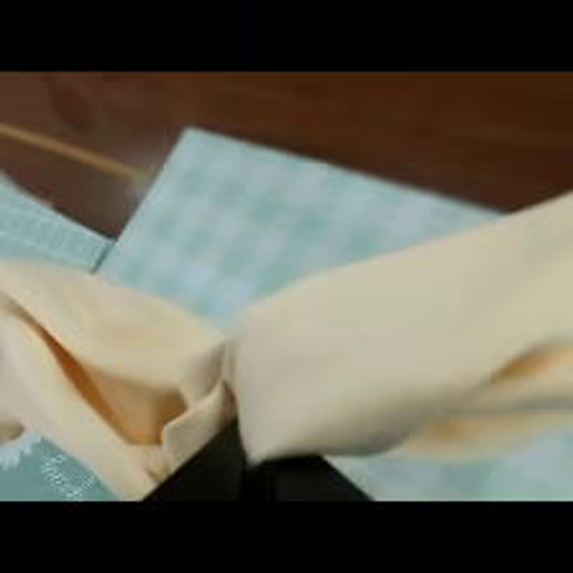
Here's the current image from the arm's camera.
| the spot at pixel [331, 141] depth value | 0.667 m |
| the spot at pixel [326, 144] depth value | 0.667 m |
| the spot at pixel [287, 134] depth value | 0.685 m |
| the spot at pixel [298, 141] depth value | 0.676 m |
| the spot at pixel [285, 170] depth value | 0.638 m |
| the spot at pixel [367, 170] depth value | 0.640 m |
